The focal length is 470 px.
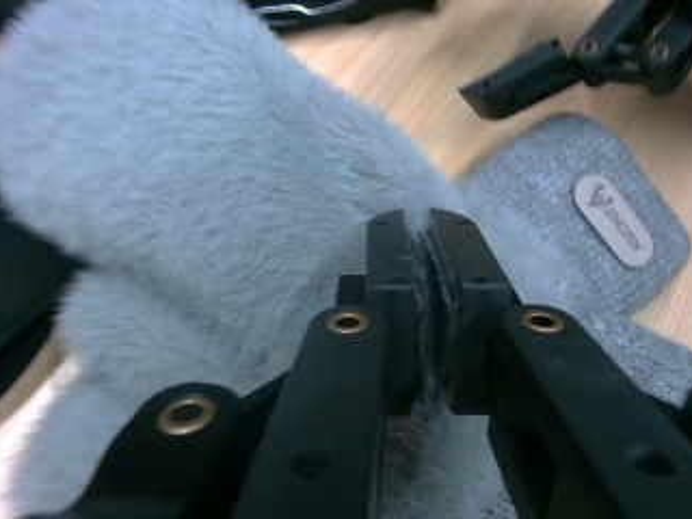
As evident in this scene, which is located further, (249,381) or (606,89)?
(606,89)

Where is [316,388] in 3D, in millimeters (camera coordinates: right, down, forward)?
(-4, 17, 63)

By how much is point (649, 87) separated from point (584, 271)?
0.228ft

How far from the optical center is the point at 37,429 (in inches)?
5.79

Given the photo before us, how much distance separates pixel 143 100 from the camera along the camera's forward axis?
11.6cm

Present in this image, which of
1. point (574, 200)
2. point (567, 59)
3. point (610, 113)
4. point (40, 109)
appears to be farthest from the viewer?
point (610, 113)

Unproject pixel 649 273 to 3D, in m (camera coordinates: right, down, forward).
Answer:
(0.125, 0.006, 0.182)

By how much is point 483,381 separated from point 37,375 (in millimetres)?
143

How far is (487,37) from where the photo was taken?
0.788 feet

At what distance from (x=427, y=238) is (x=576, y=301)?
0.075m

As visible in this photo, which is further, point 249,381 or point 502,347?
point 249,381

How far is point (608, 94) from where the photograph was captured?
23.3cm

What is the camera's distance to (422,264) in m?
0.105

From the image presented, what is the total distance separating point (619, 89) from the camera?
0.773 ft

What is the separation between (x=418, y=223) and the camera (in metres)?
0.126

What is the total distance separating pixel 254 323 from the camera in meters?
0.122

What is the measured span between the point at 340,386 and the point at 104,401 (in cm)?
10.4
